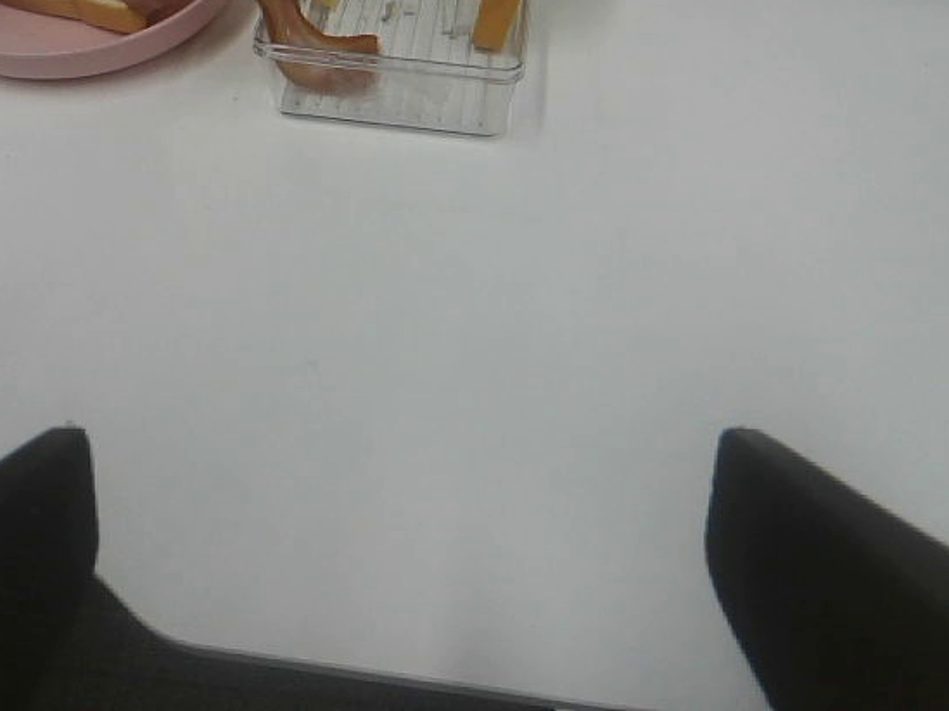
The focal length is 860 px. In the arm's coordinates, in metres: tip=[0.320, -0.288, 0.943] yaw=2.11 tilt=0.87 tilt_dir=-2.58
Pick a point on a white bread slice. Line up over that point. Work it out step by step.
White bread slice: pixel (95, 6)
Spot straight below the gripper: (403, 646)
Gap right in the picture ≈ -0.161 m
Gap up in the picture ≈ 0.314 m
Picture right, in the arm's axes = (cos(yaw), sin(yaw)) = (cos(2.11), sin(2.11)) = (-0.513, 0.858)
Picture up, in the arm's axes = (-sin(yaw), cos(yaw)) = (-0.858, -0.513)
Move = gap right · picture right + gap up · picture up = -0.161 · (-0.513, 0.858) + 0.314 · (-0.858, -0.513) = (-0.187, -0.299) m
Target = tip + move = (0.320, -0.288) + (-0.187, -0.299) = (0.133, -0.587) m
Length of the move = √((-0.187)² + (-0.299)²) = 0.353 m
Lined up to begin with (within 0.02 m)? 0.353 ≥ 0.02, so no
